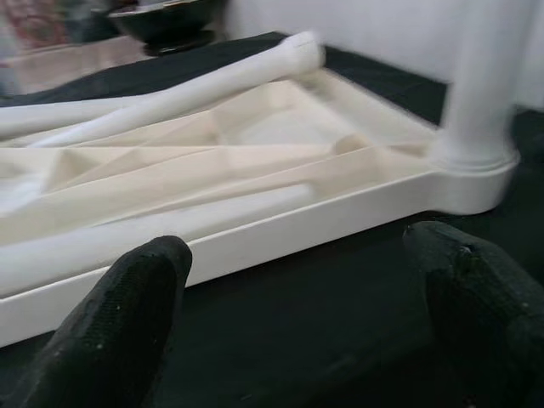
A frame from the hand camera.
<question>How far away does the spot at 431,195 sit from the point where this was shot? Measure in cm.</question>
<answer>25.0 cm</answer>
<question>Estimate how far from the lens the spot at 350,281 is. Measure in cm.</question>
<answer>24.0 cm</answer>
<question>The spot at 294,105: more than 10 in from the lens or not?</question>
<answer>yes</answer>
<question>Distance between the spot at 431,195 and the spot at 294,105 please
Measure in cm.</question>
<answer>25.7 cm</answer>
